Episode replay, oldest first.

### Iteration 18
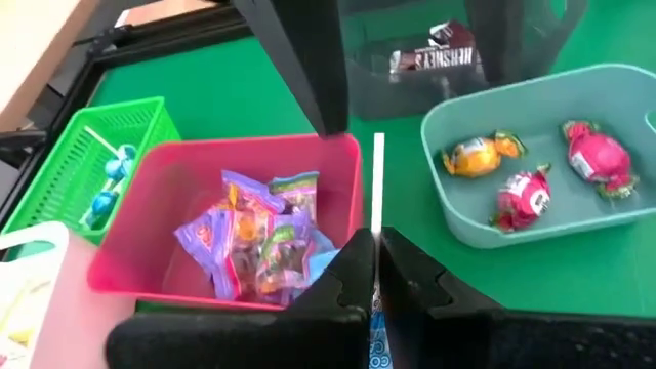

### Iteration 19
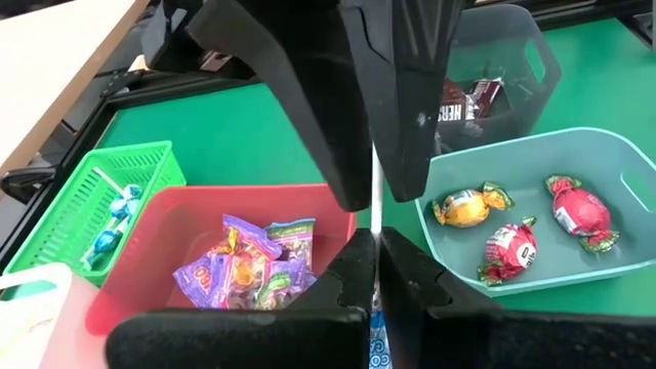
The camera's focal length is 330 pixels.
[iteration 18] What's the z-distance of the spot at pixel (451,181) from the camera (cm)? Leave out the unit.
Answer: 26.8

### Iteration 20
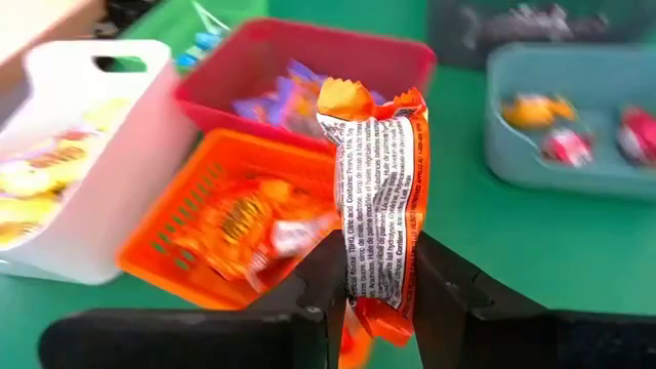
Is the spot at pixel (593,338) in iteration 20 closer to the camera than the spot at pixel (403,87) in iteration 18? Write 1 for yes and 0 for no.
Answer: 1
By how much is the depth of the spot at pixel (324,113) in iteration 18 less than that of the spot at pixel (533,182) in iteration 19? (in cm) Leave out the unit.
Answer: 18.3
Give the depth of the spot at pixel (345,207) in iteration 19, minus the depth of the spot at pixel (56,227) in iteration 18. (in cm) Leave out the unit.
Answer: -13.4
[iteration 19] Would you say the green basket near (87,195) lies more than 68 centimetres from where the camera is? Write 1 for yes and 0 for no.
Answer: 0
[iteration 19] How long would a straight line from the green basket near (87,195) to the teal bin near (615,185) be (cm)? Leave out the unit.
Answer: 49.4
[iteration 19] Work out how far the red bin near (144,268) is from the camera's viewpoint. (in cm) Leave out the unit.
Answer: 27.8
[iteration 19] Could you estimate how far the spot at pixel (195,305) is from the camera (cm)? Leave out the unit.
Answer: 28.9
